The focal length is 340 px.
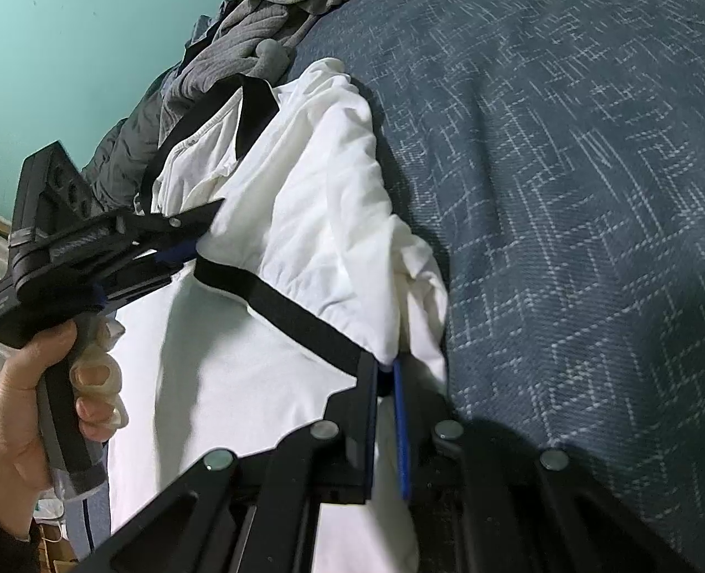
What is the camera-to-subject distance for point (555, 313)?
0.082m

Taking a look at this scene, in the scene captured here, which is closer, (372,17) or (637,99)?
(637,99)

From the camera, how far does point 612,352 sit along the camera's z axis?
0.067 m

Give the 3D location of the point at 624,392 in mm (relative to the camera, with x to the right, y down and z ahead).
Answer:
(66, 27, 61)

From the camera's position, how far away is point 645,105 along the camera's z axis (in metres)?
0.073

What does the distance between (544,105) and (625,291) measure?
0.083 m

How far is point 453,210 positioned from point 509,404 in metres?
0.071

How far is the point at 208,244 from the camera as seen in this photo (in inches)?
7.70

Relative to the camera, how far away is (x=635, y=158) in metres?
0.074

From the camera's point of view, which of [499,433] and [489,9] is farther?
[489,9]

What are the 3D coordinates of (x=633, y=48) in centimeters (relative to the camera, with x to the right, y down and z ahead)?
(11.5, -10.0, 7.8)

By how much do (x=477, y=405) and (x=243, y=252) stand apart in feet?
0.498

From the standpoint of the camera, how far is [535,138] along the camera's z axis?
10.5 cm

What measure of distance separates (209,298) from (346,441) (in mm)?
170

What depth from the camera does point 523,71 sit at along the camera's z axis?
0.381 feet

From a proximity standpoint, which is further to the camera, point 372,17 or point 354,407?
point 372,17

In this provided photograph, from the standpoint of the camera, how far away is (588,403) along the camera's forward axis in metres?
0.066
